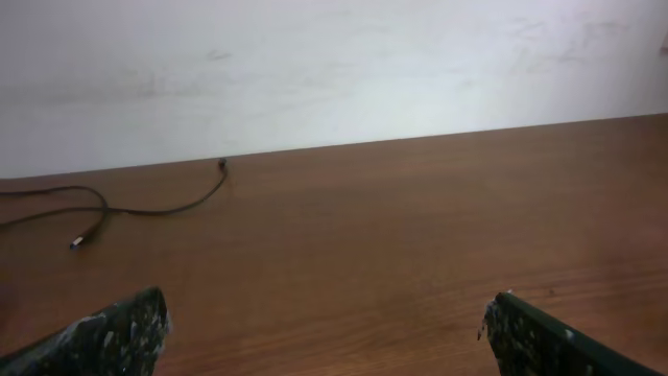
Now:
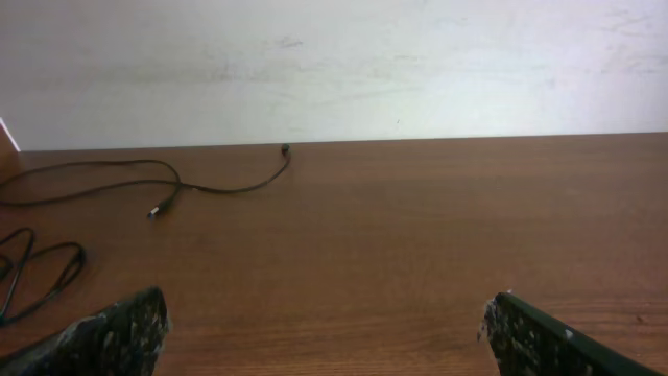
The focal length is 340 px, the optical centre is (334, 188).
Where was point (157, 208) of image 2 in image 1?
[80, 238]
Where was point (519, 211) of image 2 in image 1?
[448, 205]
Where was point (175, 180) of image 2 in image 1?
[102, 205]
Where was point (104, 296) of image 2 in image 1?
[18, 343]
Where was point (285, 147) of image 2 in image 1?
[222, 161]
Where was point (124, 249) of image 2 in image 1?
[43, 287]
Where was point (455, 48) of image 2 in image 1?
[380, 55]
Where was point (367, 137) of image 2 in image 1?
[305, 145]
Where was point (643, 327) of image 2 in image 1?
[553, 298]
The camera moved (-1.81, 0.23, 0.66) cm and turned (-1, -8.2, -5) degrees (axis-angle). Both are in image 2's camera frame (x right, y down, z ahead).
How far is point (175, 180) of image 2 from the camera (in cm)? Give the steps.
Same point in image 1: (102, 205)
Lens distortion: small
Corrected for the turn = (102, 205) rotated by (1, 8.2, 5) degrees = (167, 181)
Shift in x = 167 - 175 = -8 px, too small to triangulate
Depth by eye ≈ 51.3 cm
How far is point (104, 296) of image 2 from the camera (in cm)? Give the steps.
Same point in image 1: (18, 343)
Lens distortion: small
Corrected for the turn = (18, 343) rotated by (1, 8.2, 5) degrees = (90, 296)
Shift in x = 90 - 104 = -14 px
Pixels from centre = 90 - 334 = -244 px
Depth = (focal length × move right - pixels from centre × move ahead) / shift = (340 × (-1.81) - (-244) × 0.66) / (-14) = (-615.4 - (-161.04)) / (-14) = -454.36 / (-14) = 32.5 cm
